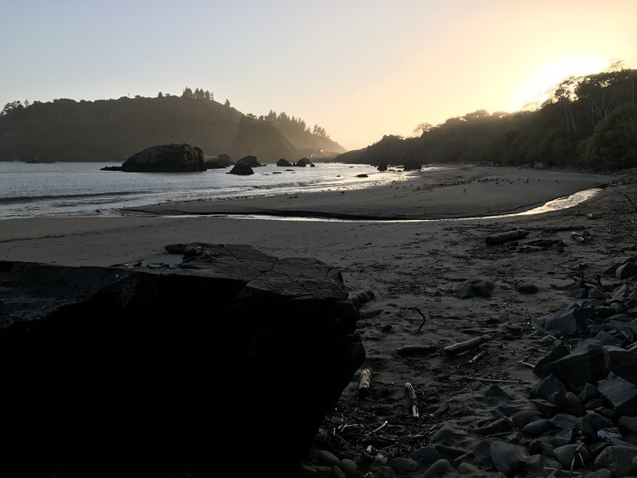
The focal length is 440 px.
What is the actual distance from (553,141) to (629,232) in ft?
179

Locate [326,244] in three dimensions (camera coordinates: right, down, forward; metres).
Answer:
(0.20, 0.14, 10.29)

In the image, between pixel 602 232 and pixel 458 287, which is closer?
pixel 458 287

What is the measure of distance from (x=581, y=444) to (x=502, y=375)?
1187mm

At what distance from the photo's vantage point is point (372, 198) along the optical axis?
864 inches

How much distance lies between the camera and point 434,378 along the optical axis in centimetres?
386

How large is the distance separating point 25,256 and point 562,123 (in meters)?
71.0

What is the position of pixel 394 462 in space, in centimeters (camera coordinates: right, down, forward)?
(48, 140, 275)

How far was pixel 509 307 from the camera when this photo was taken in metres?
5.44

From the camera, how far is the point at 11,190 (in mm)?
33031

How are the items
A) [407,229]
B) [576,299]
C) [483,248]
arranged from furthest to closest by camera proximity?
[407,229], [483,248], [576,299]

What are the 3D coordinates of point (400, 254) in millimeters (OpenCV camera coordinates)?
(1668, 314, 8859)

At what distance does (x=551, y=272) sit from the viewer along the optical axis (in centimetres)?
675

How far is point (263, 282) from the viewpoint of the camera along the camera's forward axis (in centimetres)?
261

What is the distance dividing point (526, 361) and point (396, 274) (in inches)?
136

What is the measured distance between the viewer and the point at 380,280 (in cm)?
696

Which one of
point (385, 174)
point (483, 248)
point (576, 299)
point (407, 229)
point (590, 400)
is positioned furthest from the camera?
point (385, 174)

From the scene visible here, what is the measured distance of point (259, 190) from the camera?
106ft

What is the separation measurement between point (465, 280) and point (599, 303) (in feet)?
6.58

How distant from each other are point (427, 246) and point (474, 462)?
7117 millimetres

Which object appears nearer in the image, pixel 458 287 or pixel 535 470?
pixel 535 470

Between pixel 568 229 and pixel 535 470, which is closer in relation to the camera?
pixel 535 470

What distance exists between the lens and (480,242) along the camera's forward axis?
31.9 ft
